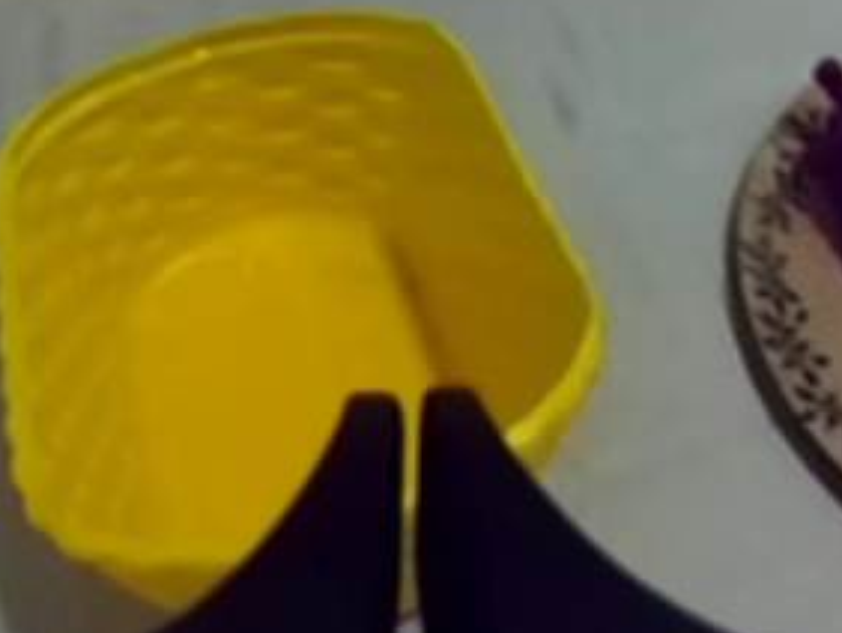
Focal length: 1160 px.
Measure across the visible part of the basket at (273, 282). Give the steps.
Actual span ~ 19.6 cm
Opposite edges: (0, 391), (539, 186)
Apparent span = sqrt((539 - 0)**2 + (391 - 186)**2) = 577 px
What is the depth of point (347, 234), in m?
0.533
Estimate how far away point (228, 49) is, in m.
0.477
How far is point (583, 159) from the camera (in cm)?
55.3
